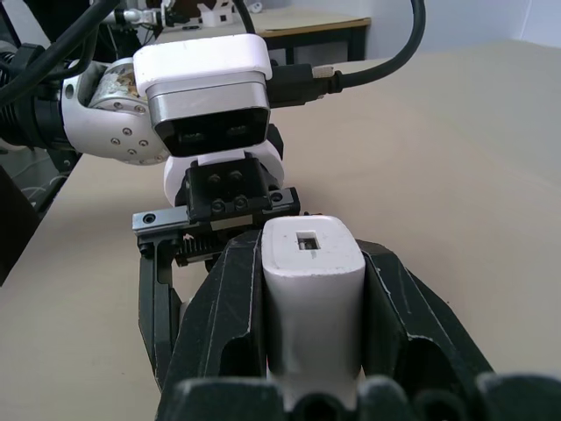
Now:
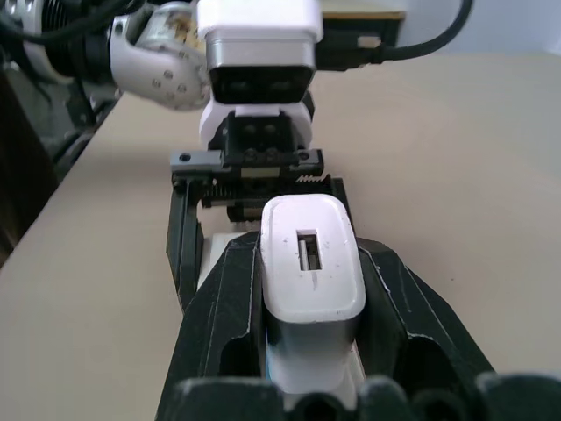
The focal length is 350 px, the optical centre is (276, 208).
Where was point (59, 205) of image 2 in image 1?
[23, 282]
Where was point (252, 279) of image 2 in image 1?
on the gripper
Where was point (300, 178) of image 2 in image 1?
hidden
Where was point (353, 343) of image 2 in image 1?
on the gripper
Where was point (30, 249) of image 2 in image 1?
out of view
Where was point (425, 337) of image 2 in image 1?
on the gripper
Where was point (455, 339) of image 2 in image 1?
on the gripper
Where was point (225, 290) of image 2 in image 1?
on the gripper
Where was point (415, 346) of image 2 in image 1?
on the gripper
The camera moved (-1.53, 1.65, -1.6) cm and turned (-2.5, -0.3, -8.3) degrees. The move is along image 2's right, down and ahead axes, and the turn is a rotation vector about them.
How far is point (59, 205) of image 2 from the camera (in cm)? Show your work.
Match in image 1: (23, 282)
Lens distortion: small
Corrected for the turn = (23, 282) rotated by (2.5, 0.3, 8.3) degrees = (20, 229)
Disparity in x = 20 - 59 = -39 px
Pixels from centre = 20 - 276 = -256 px
Depth = (focal length × move right - pixels from centre × move ahead) / disparity = (350 × (-1.53) - (-256) × (-1.6)) / (-39) = (-535.5 - 409.6) / (-39) = -945.1 / (-39) = 24.2 cm
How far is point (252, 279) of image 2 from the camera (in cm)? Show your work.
Match in image 1: it moves with the camera, so can't triangulate
Depth by eye ≈ 7.1 cm
